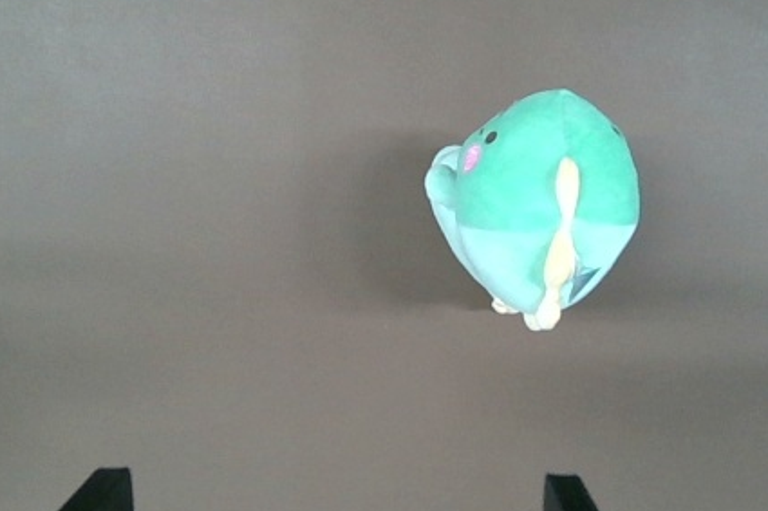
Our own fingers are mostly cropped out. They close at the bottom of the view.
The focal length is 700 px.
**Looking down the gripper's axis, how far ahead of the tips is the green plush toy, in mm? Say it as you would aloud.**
Two hundred seven millimetres

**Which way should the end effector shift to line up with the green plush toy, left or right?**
Right

